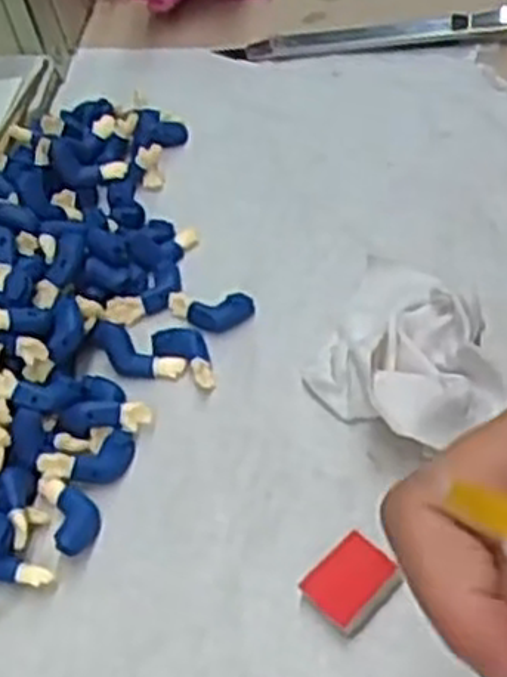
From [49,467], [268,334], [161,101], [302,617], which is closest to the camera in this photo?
[302,617]

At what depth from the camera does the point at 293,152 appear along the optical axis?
0.399m

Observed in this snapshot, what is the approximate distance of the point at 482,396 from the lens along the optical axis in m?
0.301

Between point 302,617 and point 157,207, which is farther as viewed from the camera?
point 157,207

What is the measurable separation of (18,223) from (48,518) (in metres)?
0.103

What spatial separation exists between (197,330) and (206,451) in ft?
0.151

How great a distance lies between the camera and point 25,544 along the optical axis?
300mm

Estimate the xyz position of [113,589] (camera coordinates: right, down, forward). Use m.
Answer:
(-0.038, 0.068, 0.291)

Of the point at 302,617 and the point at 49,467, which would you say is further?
the point at 49,467

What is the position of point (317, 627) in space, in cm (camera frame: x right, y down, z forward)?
(1.6, 7.4, 27.3)

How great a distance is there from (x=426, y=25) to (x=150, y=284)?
162 millimetres

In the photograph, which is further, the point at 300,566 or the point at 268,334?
the point at 268,334

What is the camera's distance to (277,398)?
324 mm

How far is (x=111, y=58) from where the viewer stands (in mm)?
455

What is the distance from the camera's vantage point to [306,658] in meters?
0.269

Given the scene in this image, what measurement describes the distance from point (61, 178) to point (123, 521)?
142 millimetres

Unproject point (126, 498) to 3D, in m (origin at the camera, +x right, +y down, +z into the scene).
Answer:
(-0.036, 0.046, 0.308)

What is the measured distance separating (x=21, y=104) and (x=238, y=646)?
235mm

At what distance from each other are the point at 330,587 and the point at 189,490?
54 mm

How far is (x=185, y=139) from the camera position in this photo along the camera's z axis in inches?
16.21

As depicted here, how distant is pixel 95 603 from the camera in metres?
0.290

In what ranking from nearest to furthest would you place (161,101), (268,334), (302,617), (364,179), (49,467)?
(302,617), (49,467), (268,334), (364,179), (161,101)

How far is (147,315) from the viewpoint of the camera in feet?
1.158
